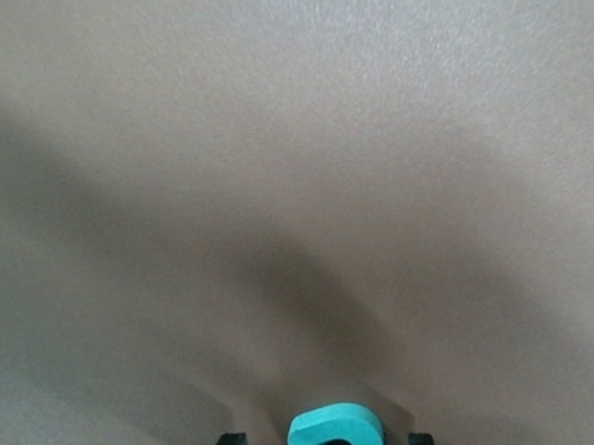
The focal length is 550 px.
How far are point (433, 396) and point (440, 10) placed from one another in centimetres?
10.1

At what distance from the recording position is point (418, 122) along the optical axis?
0.441ft

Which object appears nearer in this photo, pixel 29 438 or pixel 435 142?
pixel 435 142

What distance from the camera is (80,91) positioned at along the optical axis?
14.5 centimetres

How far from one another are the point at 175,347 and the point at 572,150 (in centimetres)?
11.8

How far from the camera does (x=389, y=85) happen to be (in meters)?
0.134

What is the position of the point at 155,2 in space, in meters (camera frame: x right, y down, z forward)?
(-0.033, -0.052, 0.138)

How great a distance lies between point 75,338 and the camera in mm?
160

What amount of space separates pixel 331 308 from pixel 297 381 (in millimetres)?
24

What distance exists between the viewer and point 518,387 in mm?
145

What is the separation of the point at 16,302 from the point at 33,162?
0.132ft

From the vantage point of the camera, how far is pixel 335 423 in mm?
148

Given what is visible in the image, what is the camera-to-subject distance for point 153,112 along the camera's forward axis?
5.65 inches

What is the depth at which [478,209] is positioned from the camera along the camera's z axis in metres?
0.137

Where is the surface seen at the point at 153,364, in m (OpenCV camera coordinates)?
(-0.040, 0.041, 0.159)

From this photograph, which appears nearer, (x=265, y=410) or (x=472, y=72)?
(x=472, y=72)

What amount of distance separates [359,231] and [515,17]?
0.063 m

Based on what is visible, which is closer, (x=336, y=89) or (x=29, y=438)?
(x=336, y=89)

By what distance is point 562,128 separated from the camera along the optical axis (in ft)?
0.426

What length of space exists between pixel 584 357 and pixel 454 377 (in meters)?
0.036

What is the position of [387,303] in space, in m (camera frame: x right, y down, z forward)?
(0.025, 0.022, 0.146)
